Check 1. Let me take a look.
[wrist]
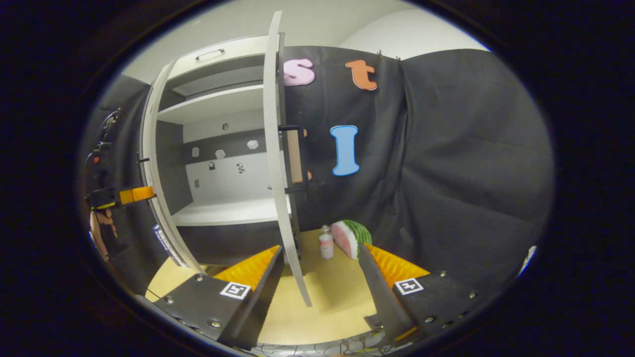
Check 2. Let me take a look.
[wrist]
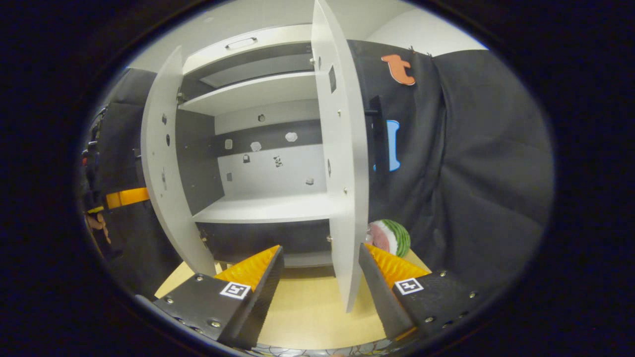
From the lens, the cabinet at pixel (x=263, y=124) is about 22.9 inches away.
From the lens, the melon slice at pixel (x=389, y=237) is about 23.8 inches away.
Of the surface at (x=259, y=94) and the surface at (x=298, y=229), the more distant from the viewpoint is the surface at (x=298, y=229).
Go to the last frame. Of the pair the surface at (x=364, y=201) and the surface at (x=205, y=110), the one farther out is the surface at (x=205, y=110).
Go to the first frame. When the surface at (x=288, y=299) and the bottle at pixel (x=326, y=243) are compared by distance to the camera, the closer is the surface at (x=288, y=299).
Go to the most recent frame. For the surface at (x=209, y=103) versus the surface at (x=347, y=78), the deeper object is the surface at (x=209, y=103).
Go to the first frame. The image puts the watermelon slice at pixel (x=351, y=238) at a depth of 26.2 inches.
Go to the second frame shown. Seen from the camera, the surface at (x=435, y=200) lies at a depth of 30.8 inches.
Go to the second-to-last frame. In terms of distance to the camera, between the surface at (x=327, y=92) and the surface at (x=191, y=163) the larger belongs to the surface at (x=327, y=92).
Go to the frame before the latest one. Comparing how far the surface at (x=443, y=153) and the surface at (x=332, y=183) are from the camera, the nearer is the surface at (x=443, y=153).
